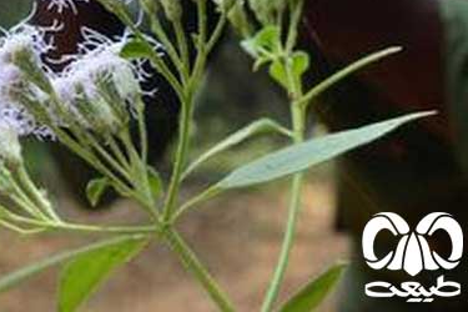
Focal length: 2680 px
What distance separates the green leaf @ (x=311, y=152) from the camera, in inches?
12.6 in.

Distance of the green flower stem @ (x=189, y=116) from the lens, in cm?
32.6 cm.

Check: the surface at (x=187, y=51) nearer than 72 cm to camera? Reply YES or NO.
YES.

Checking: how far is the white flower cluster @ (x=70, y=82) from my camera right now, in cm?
32.4 cm.

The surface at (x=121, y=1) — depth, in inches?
12.8 in.

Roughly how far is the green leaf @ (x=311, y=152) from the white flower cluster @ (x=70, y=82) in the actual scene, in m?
0.030 m.

